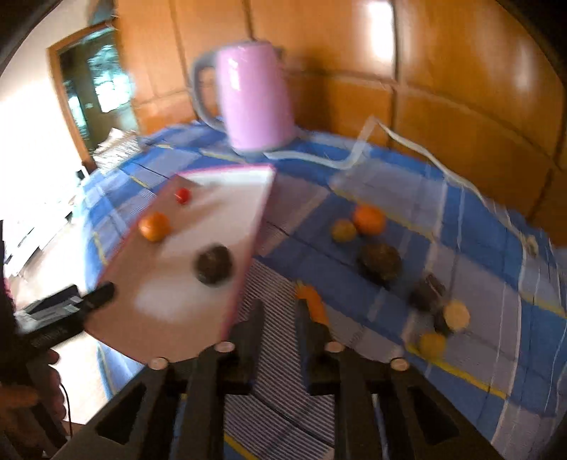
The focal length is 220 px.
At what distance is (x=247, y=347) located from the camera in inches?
3.16

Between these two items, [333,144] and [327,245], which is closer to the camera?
[327,245]

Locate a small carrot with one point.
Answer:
[313, 303]

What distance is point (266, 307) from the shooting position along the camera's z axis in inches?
7.94

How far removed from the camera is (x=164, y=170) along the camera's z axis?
46.4cm

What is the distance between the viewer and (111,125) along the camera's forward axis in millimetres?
2701

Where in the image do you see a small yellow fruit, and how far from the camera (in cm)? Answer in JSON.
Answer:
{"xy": [343, 230], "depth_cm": 23.7}

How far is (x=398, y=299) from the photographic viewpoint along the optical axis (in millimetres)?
195

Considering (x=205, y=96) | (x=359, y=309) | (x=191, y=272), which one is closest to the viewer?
(x=359, y=309)

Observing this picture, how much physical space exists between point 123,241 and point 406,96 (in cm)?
56.5

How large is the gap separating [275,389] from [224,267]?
4.87 inches

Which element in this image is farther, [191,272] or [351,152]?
[351,152]

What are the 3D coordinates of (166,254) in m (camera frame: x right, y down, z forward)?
(-0.145, 0.010, 0.257)

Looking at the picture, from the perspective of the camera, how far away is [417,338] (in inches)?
6.48

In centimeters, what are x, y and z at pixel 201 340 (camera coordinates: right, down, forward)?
(-7.1, 8.7, 17.9)

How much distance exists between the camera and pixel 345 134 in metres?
0.456

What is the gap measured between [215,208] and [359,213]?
20.1 centimetres

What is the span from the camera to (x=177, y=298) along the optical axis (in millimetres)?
212

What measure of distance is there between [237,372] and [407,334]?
175 millimetres
